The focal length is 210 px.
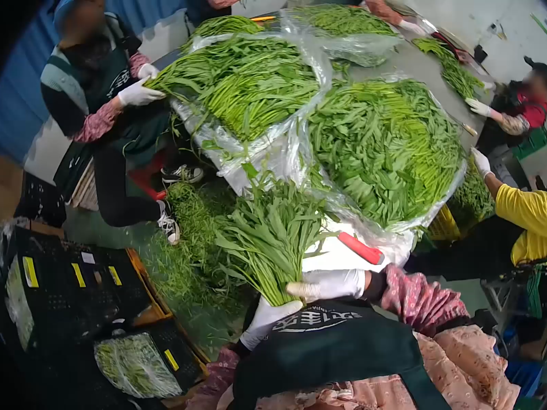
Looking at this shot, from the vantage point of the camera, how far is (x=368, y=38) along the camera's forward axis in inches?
23.12

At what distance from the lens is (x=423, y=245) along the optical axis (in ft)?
3.22

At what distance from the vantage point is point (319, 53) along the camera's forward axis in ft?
1.71

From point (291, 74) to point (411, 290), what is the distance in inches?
24.53

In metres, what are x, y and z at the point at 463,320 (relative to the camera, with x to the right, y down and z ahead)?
(0.294, 0.186, 0.189)

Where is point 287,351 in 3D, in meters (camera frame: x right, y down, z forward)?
(0.014, 0.191, 0.225)

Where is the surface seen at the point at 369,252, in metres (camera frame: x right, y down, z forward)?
(0.235, 0.119, 0.473)

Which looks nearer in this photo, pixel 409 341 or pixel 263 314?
pixel 409 341

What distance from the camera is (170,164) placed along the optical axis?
93.8cm

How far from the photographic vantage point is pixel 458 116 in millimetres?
708

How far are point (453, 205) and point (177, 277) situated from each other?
63.18 inches

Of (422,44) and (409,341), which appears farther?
(422,44)

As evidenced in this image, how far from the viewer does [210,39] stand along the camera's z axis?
2.291 ft

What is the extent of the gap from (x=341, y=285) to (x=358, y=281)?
0.03 meters

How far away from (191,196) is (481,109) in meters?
1.64

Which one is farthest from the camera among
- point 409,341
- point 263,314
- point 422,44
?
point 422,44

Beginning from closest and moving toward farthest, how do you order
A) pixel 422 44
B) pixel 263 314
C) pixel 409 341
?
1. pixel 409 341
2. pixel 263 314
3. pixel 422 44

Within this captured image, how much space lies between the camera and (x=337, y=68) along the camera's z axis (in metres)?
0.66

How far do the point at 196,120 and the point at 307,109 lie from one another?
1.144 feet

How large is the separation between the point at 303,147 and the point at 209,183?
0.72 m

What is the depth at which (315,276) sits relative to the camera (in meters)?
0.33

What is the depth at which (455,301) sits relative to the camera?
22.9cm
